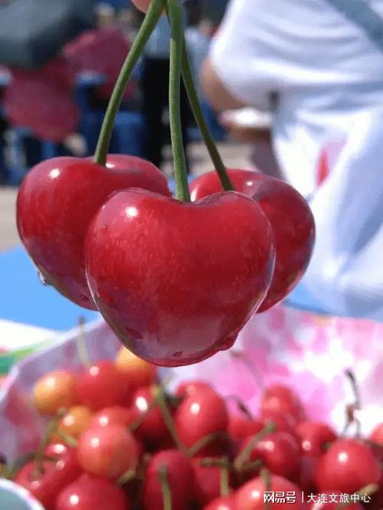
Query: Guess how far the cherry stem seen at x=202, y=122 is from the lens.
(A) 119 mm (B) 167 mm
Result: (B)
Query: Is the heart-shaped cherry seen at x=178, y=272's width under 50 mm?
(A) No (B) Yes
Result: (B)
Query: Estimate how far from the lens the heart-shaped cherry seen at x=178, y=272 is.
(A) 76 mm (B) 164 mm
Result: (B)
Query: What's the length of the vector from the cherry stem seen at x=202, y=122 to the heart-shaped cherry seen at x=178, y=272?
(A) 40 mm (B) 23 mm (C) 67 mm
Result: (B)
